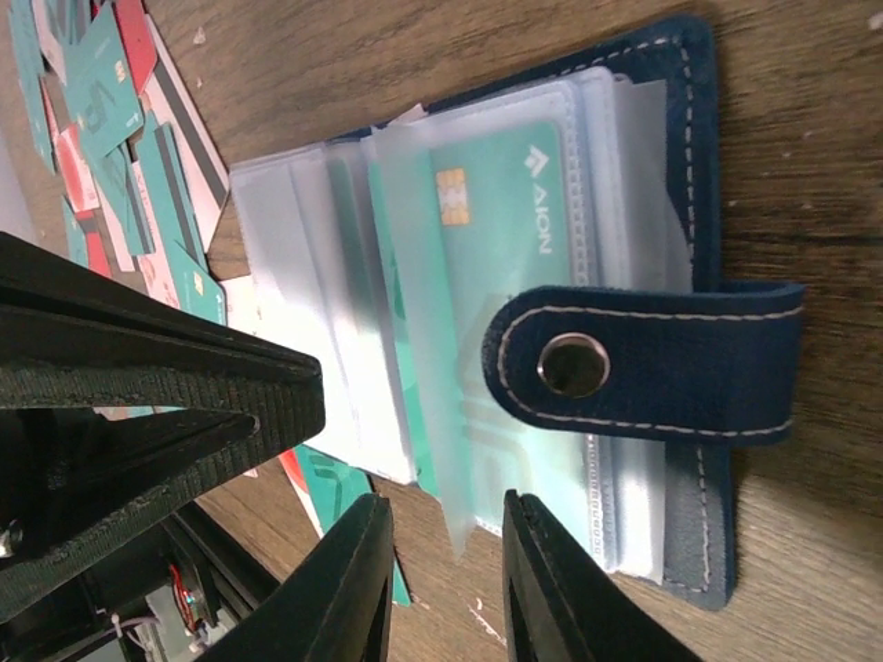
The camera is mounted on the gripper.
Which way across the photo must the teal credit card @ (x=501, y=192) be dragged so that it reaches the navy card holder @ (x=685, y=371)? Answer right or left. right
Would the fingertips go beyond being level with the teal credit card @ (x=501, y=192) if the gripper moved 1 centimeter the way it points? no
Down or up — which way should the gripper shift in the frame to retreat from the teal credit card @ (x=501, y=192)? down
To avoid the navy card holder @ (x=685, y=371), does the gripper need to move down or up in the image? down
